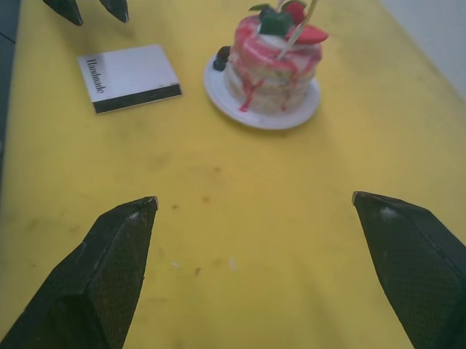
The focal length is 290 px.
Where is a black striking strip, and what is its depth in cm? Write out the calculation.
Location: (127, 101)
Endpoints: (95, 108), (181, 89)
Size in pixels = sqrt((181 - 95)**2 + (108 - 89)**2) = 88 px
Actual size ~ 8.0 cm
Depth = focal length * actual size / size in pixels = 290 * 8.0 / 88 = 26.4 cm
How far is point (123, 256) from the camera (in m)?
0.072
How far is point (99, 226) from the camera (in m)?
0.073
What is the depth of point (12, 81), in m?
0.256
